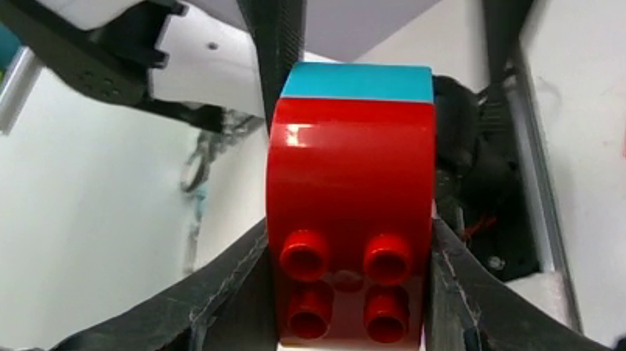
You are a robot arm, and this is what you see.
<question>Okay, and how long is the red lego at 351,163?</question>
<answer>Around 5.5cm.</answer>
<question>How wide is the red lego at 351,163 from the gripper's point of view?</question>
<answer>Around 3.2cm.</answer>
